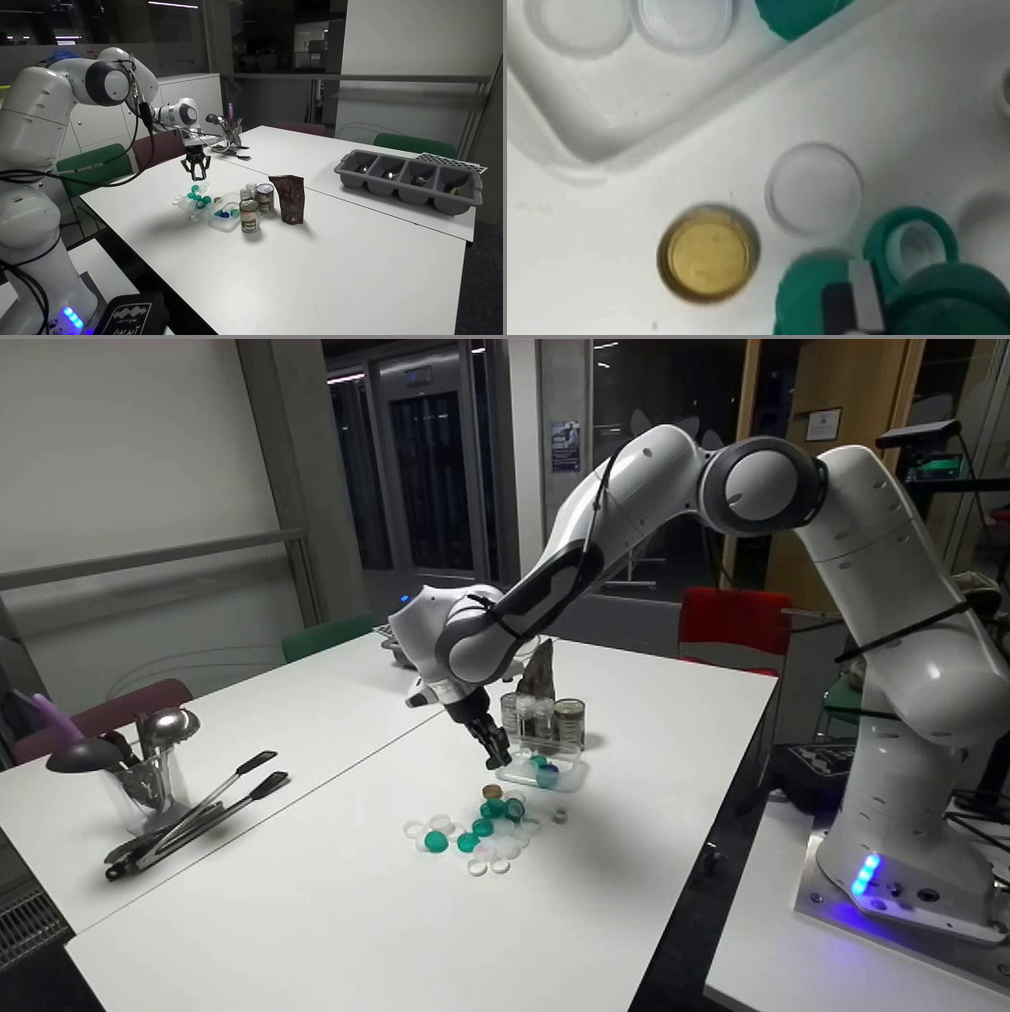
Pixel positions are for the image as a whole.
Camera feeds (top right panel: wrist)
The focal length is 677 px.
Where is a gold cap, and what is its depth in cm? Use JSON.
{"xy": [708, 256], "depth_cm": 28.3}
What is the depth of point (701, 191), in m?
0.288
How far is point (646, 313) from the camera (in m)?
0.285
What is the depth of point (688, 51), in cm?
28.4
